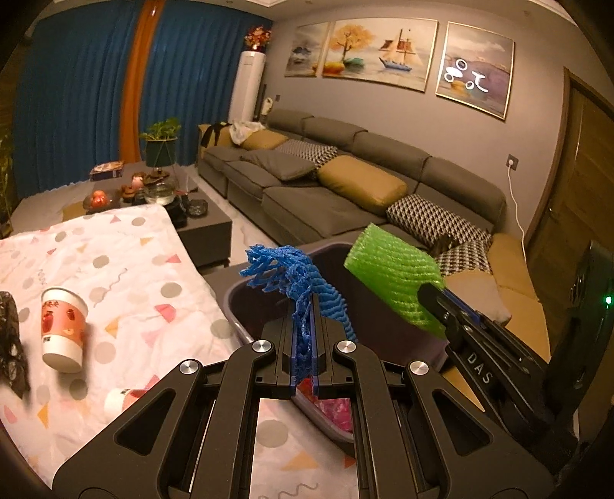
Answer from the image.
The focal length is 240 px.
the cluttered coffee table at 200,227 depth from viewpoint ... 0.862 metres.
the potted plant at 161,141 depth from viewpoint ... 0.930 metres.
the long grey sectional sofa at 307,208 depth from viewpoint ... 1.301 metres.
